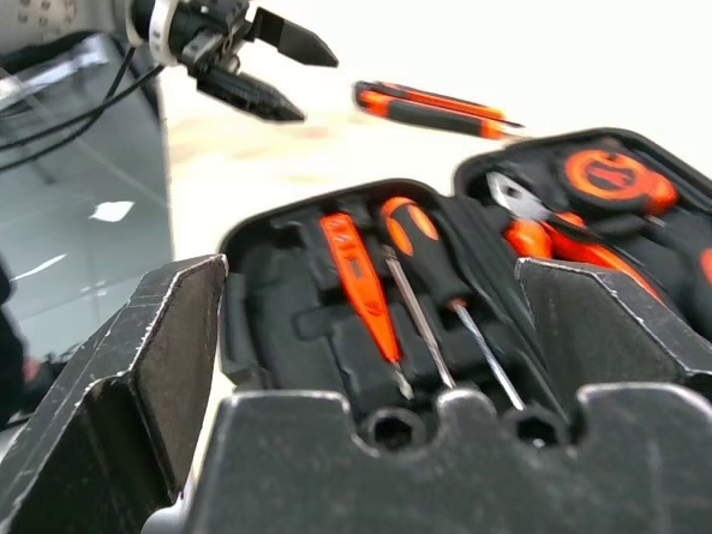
Input: Looking at this photo, what's the depth of the surface at (x=335, y=233)?
Output: 11.1 inches.
Input: Could you work out the distance between the surface at (x=494, y=71) and the surface at (x=335, y=233)?
Output: 9.6 inches.
Input: Give the 3D distance separating the surface at (x=420, y=63) and the surface at (x=690, y=334).
Output: 16.9 inches.
Input: depth of the surface at (x=333, y=162)
Output: 14.2 inches.
Input: Out of the surface at (x=46, y=21) and the surface at (x=420, y=63), which one is the farther away?
Output: The surface at (x=420, y=63).
Input: The surface at (x=460, y=240) — depth?
Output: 10.6 inches.
Input: What distance is the surface at (x=690, y=334) from the camera at?
Output: 2.5 inches.
